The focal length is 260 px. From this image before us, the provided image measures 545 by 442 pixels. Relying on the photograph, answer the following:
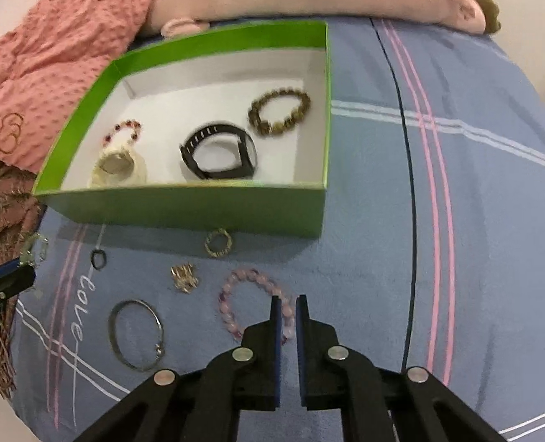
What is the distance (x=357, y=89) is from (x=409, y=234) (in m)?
0.176

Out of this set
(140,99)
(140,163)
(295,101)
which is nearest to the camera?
(140,163)

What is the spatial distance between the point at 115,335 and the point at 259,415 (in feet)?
0.467

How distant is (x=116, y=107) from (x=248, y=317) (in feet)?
1.055

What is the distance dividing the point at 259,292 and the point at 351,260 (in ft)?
0.236

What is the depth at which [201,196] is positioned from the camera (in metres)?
0.149

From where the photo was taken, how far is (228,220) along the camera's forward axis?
7.14 inches

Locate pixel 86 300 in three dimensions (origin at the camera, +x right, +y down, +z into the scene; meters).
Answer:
(-0.189, 0.074, 0.200)

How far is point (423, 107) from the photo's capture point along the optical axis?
0.767ft

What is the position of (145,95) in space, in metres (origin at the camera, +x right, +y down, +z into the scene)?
(-0.182, -0.180, 0.304)

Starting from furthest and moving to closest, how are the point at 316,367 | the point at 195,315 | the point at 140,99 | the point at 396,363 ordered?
1. the point at 140,99
2. the point at 195,315
3. the point at 396,363
4. the point at 316,367

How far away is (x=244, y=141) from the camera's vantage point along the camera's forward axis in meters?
0.196

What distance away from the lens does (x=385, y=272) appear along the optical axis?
17.4 centimetres

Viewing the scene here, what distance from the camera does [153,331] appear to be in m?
0.181

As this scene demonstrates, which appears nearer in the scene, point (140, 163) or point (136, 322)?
point (136, 322)

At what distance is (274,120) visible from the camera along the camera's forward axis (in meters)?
0.244

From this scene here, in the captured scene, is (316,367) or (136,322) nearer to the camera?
(316,367)

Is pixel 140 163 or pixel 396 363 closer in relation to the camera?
pixel 396 363

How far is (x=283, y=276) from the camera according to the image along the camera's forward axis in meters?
0.185

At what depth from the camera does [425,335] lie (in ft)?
0.493

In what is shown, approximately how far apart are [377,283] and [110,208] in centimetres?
22.1

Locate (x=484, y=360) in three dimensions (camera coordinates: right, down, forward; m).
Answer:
(0.168, 0.109, 0.129)

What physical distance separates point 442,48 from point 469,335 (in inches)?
16.96
